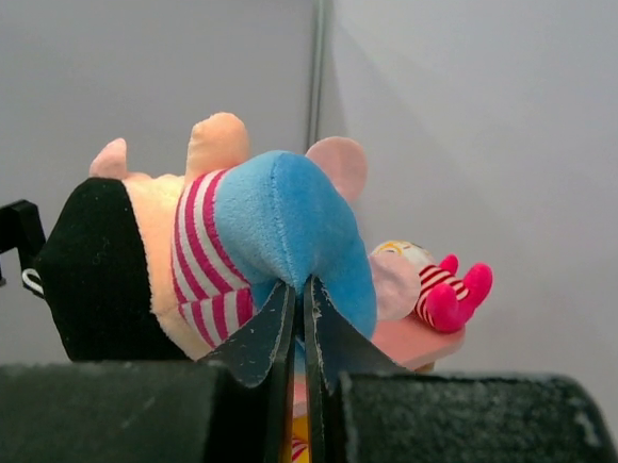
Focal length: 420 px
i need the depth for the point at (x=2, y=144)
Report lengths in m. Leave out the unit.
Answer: 0.71
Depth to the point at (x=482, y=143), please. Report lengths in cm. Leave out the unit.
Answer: 79
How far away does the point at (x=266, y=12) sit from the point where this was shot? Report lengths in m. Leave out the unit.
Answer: 0.96
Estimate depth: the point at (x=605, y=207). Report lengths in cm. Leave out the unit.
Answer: 65
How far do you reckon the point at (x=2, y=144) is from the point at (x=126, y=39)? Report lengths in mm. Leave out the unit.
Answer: 290
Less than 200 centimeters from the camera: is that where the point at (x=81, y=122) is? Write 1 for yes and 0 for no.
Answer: 1
